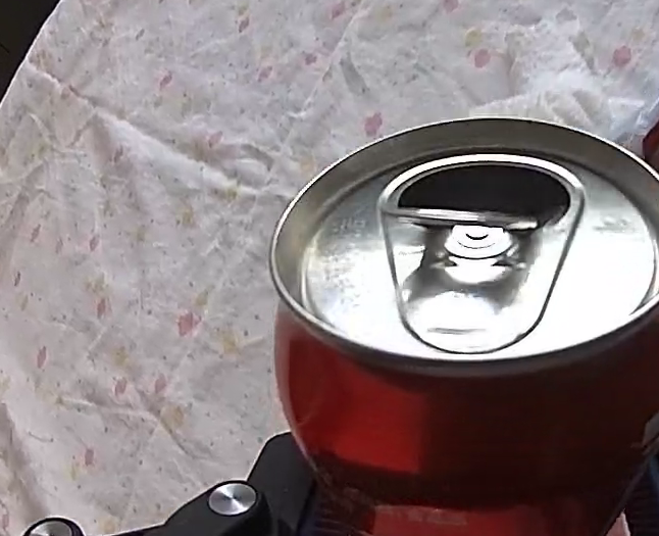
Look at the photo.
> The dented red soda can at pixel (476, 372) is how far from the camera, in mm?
67
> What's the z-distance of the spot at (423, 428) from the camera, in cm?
7.1
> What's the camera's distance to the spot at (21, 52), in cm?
144.2
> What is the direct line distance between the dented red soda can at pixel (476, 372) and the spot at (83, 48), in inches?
15.6
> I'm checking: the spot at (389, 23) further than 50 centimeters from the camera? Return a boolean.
False
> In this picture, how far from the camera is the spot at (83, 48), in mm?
382
